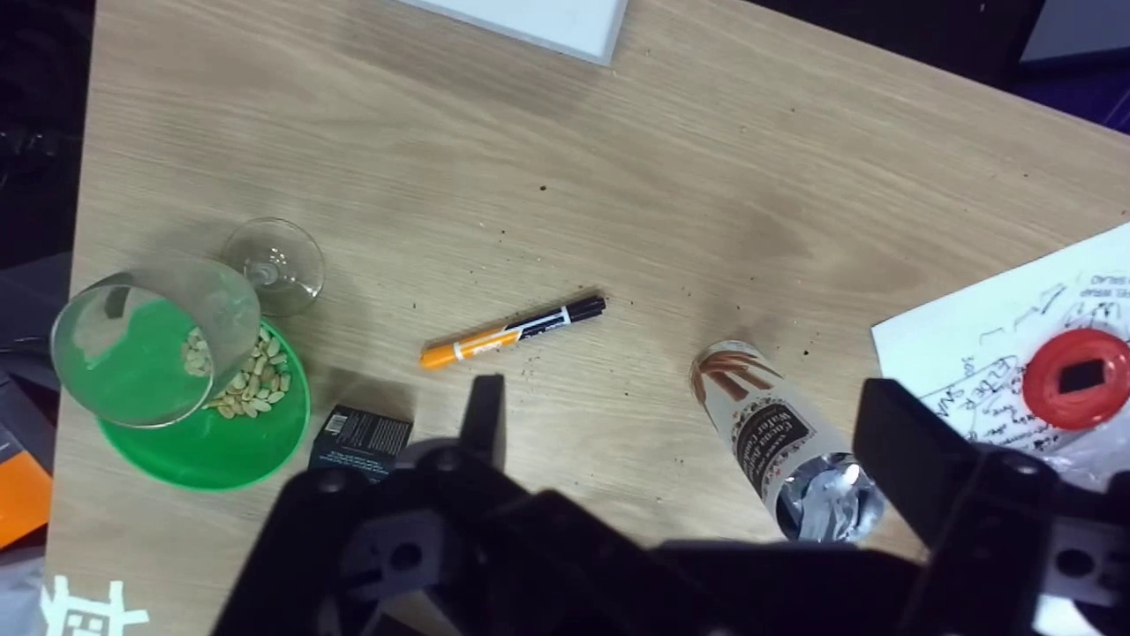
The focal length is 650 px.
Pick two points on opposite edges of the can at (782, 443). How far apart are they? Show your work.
Real size ≈ 6.0 cm
Endpoints: (744, 471), (821, 417)
Size in pixels = √((821 - 744)² + (471 - 417)²) = 94 px
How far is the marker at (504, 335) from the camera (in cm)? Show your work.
Real size ≈ 15.9 cm
Endpoints: (419, 363), (605, 303)
Size in pixels = √((605 - 419)² + (363 - 303)²) = 195 px
Distance from the camera = focal length · real size / size in pixels = 650 · 15.9 / 195 = 53.0 cm
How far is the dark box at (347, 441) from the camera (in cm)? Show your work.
Real size ≈ 6.2 cm
Endpoints: (318, 434), (397, 454)
Size in pixels = √((397 - 318)² + (454 - 434)²) = 81 px
Distance from the camera = focal length · real size / size in pixels = 650 · 6.2 / 81 = 49.8 cm
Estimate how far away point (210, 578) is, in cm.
59.9
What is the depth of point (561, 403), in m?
0.56
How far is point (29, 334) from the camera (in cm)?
81.3
